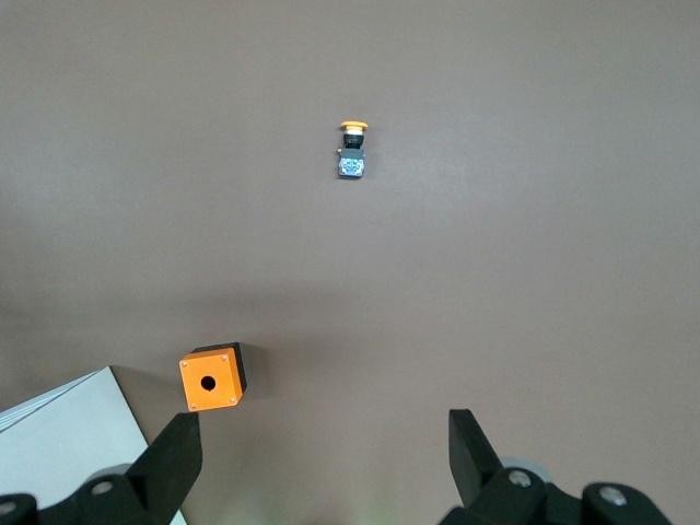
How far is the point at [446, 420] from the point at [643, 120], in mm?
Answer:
The direct distance between the point at [446, 420] and the point at [643, 120] works out to 550 mm.
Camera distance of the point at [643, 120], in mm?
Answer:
In this image, the depth of the point at [643, 120] is roughly 628 mm.
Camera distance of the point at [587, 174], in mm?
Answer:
The point at [587, 174] lies at roughly 637 mm from the camera.
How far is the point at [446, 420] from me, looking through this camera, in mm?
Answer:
From the viewpoint of this photo, the point at [446, 420] is 682 mm away.
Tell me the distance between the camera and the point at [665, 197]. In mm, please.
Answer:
The camera is separated from the point at [665, 197] by 641 mm.
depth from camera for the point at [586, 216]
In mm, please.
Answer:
The point at [586, 216] lies at roughly 644 mm from the camera.
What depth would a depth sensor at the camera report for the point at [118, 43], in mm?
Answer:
By my estimate, the point at [118, 43] is 614 mm from the camera.
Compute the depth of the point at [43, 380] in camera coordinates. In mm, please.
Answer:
The photo places the point at [43, 380] at a depth of 670 mm.
